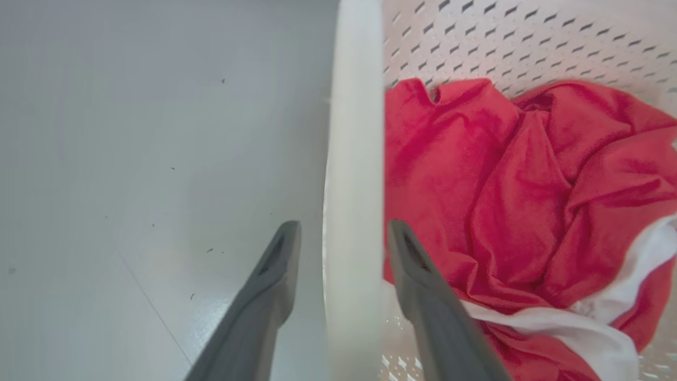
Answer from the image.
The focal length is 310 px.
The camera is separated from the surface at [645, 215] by 0.159 m.
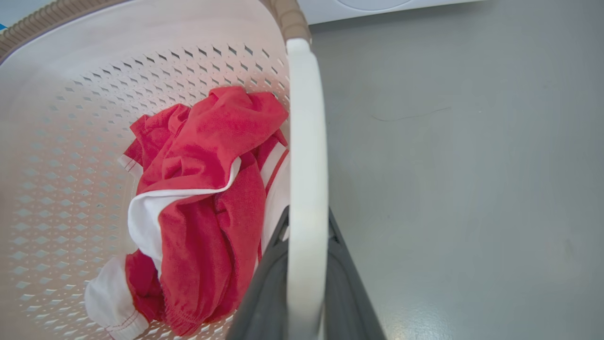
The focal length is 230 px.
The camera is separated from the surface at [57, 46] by 0.161 m.
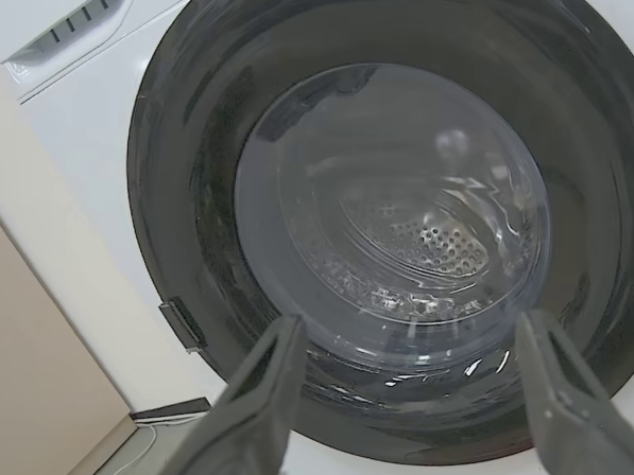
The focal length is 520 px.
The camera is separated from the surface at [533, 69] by 0.403 m.
